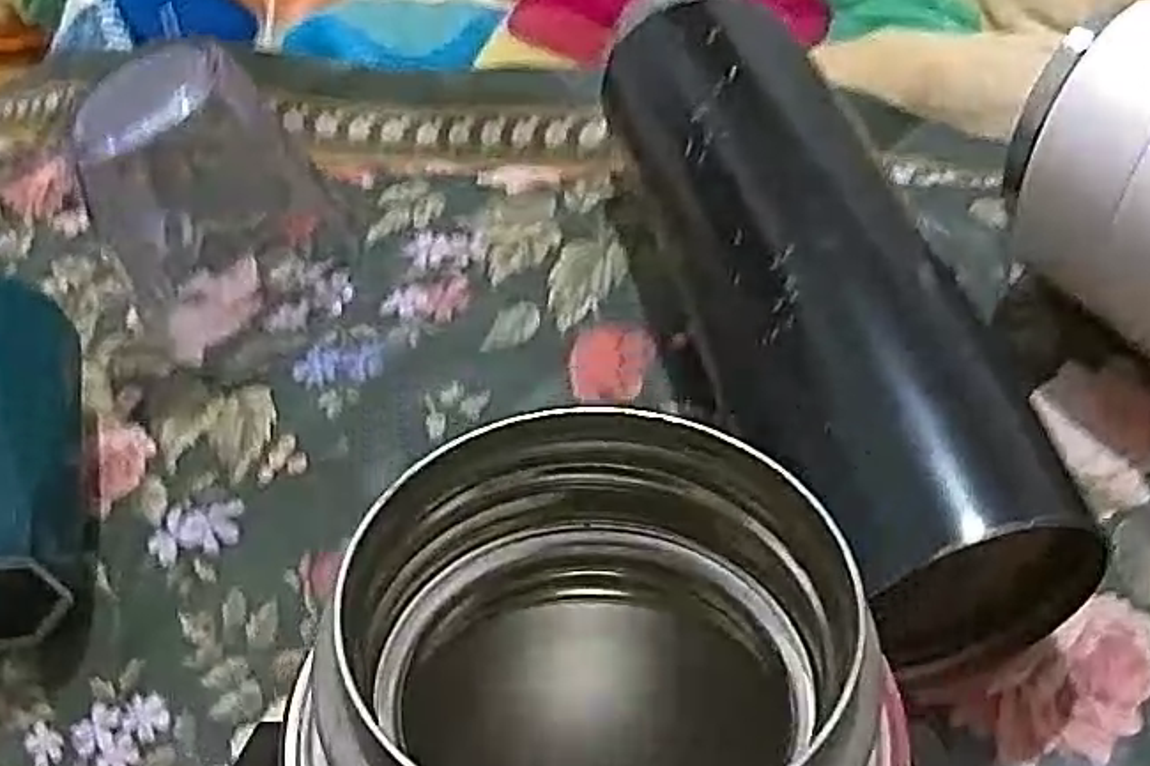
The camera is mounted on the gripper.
Q1. Using the long black metal tumbler as the anchor, which vertical direction in the image is the red steel cup? Answer up or down.
A1. Down.

Q2. Which way, closer to the camera or farther from it, must the red steel cup be carried to arrive at the long black metal tumbler?
A2. Farther.

Q3. Looking at the gripper camera image, is the long black metal tumbler narrower than 30 mm?
A3. Nope.

Q4. Someone wants to drag the long black metal tumbler to the red steel cup. Do they drag it right or left in the picture?
A4. Left.

